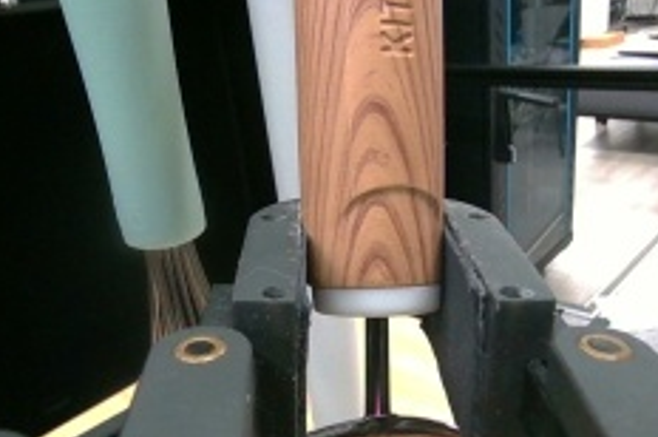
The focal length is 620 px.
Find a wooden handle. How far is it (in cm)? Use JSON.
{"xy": [370, 78], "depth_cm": 9.4}
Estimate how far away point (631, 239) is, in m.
2.196
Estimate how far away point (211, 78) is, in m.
1.348
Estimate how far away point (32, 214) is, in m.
1.138
